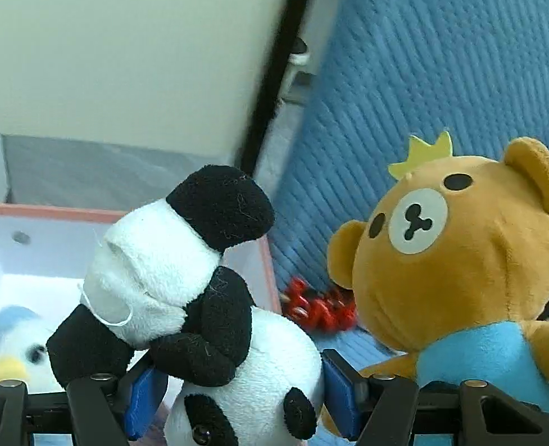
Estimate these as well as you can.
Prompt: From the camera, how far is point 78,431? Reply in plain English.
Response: The camera sees point 78,431 at a depth of 2.7 inches.

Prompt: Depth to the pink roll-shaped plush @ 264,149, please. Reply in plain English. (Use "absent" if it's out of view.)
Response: absent

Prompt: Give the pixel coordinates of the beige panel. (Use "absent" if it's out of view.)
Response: 112,14

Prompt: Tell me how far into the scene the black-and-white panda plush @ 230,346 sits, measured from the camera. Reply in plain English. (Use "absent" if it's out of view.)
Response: The range from the camera to the black-and-white panda plush @ 230,346 is 5.0 inches.

